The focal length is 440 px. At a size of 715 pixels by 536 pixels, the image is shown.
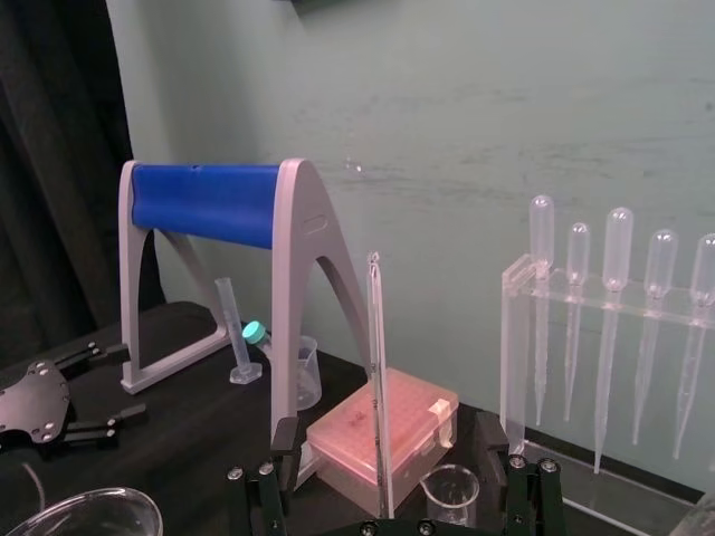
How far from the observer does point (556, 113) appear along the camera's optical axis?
0.55 meters

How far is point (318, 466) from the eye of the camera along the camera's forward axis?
392 millimetres

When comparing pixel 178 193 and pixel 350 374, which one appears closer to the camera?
pixel 178 193

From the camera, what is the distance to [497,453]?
15.5cm

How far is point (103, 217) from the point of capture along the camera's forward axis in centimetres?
85.6

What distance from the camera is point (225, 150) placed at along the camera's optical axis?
40.50 inches

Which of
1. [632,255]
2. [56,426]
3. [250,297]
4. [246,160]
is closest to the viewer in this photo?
[56,426]

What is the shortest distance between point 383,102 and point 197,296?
0.87 metres

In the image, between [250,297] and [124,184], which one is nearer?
[124,184]

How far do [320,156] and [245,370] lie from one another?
45.4 centimetres

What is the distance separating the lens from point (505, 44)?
55.8cm

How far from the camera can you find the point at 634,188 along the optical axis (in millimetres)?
523

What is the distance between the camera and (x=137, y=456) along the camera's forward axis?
452 mm

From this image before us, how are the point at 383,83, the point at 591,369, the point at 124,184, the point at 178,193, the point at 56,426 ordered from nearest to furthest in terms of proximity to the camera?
the point at 56,426 < the point at 178,193 < the point at 124,184 < the point at 591,369 < the point at 383,83

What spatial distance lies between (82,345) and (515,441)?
0.64 m

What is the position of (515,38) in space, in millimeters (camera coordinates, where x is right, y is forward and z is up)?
(193, 549, 298)

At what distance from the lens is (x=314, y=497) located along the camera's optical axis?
0.38 m

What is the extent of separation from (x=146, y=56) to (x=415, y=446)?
45.93 inches

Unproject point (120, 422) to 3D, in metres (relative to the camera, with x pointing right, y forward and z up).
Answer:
(-0.197, 0.356, -0.120)

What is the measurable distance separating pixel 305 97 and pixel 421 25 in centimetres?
27.0

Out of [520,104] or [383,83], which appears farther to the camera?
[383,83]

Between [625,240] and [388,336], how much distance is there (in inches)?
25.43

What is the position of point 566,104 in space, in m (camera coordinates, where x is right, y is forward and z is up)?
(0.253, 0.538, 0.211)
